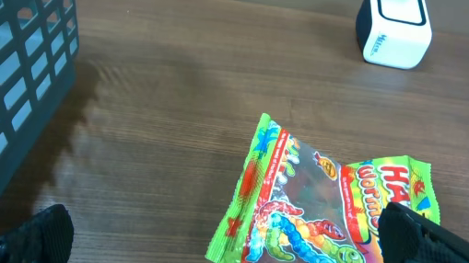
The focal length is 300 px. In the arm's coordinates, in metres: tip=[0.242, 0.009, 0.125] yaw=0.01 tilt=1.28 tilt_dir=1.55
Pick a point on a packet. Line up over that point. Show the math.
Packet: pixel (297, 233)
Where the gripper would land: below the image
Gap right in the image ≈ 0.061 m
Gap up in the image ≈ 0.049 m
Image right, in the arm's axes = (cos(yaw), sin(yaw)) = (cos(0.01), sin(0.01)) = (1.000, 0.010)
Image up, in the arm's axes = (-sin(yaw), cos(yaw)) = (-0.010, 1.000)
Move = gap right × image right + gap up × image up = 0.061 × (1.000, 0.010) + 0.049 × (-0.010, 1.000) = (0.061, 0.050) m
Goal = tip + move = (0.242, 0.009) + (0.061, 0.050) = (0.303, 0.059) m
Length of the move = √(0.061² + 0.050²) = 0.079 m
Lined up before moving (within 0.02 m)? 0.079 ≥ 0.02, so no
